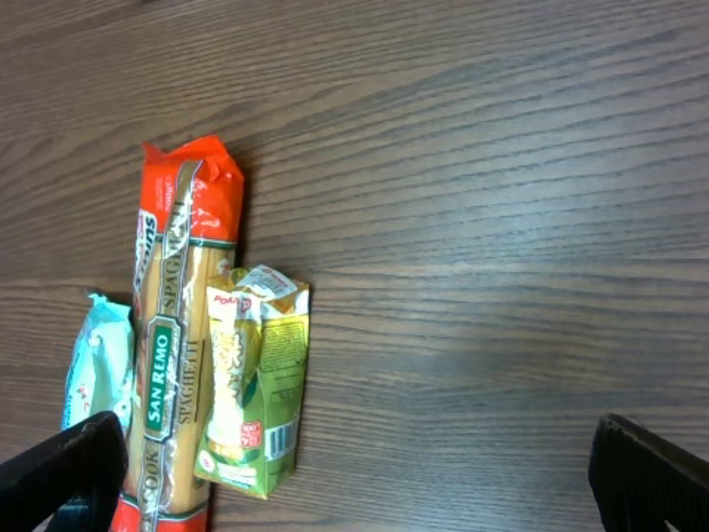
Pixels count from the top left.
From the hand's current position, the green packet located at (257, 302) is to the left.
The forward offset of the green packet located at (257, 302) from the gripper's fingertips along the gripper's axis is 7.0 inches.
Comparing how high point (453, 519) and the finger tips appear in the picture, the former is lower.
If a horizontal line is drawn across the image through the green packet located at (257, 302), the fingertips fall below it.
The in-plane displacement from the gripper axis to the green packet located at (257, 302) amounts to 2.3 inches left and 2.7 inches down.
